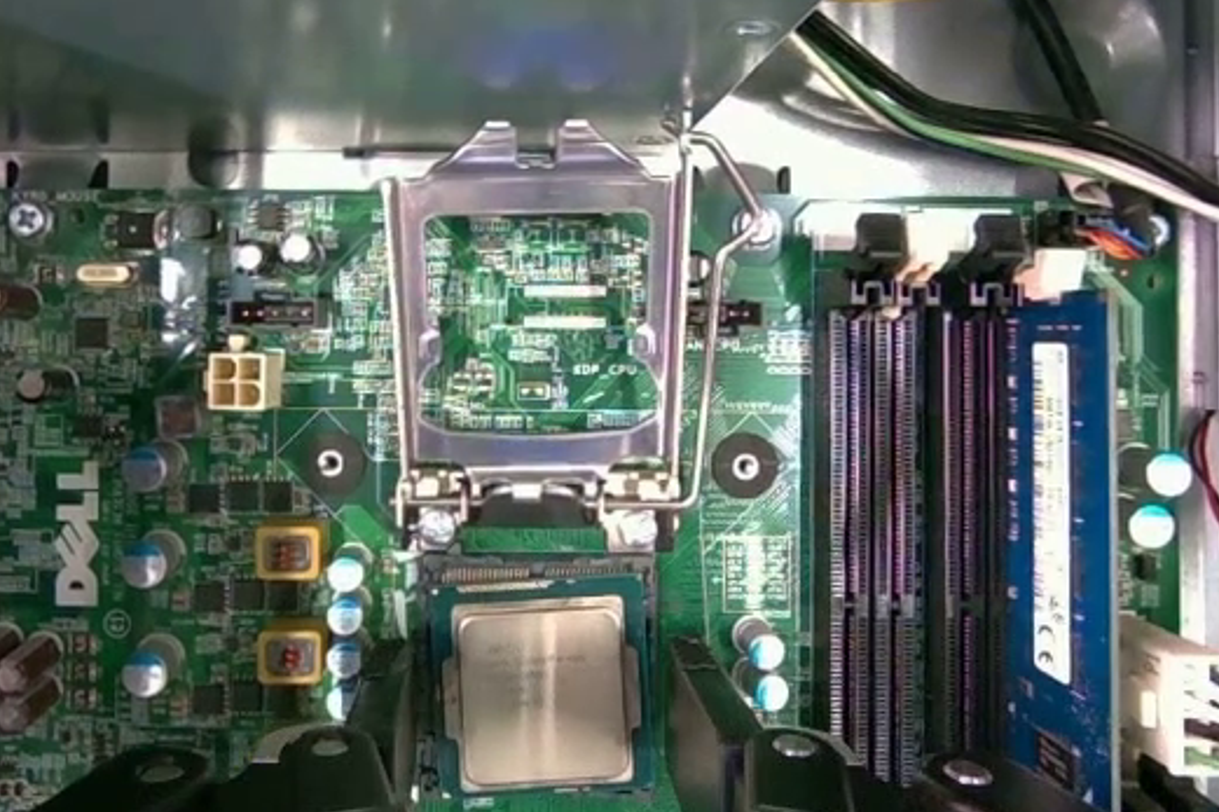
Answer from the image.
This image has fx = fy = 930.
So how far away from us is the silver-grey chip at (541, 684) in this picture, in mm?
160mm
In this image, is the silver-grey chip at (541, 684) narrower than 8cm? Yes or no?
yes
